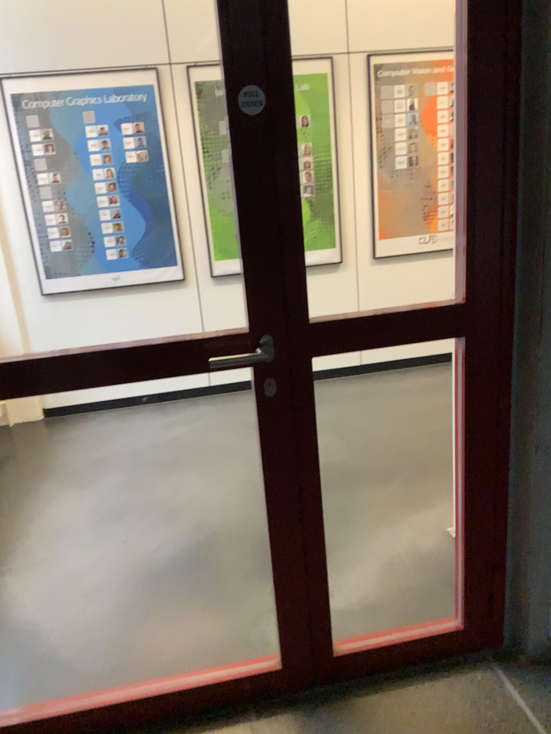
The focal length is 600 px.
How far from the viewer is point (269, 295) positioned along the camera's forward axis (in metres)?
1.44

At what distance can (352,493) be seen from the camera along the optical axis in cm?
288

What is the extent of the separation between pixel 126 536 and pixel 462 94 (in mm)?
2167

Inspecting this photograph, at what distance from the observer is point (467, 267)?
5.07 ft

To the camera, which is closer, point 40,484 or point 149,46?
point 40,484

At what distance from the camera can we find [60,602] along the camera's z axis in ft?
7.41

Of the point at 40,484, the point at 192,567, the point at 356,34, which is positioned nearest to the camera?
the point at 192,567

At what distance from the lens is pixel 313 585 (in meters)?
1.68

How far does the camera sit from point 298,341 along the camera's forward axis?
4.91 feet

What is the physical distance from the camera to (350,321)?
1520 millimetres

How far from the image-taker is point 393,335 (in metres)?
1.53

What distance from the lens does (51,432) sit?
394 centimetres

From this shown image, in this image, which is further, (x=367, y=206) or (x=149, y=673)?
(x=367, y=206)

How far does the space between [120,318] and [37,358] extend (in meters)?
2.66

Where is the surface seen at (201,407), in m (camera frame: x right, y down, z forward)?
(-0.51, 0.33, 4.18)

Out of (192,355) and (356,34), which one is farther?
(356,34)

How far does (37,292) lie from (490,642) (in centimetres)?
326

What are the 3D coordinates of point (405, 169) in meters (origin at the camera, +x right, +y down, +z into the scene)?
(0.89, -1.30, 4.12)

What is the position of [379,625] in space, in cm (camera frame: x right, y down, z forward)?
(35, 88, 200)

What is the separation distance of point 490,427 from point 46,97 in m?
3.28

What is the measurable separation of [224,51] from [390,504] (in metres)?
2.07

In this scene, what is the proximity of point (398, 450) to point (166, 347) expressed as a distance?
2.14m

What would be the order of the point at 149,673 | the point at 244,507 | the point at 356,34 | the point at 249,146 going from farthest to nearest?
the point at 356,34 → the point at 244,507 → the point at 149,673 → the point at 249,146
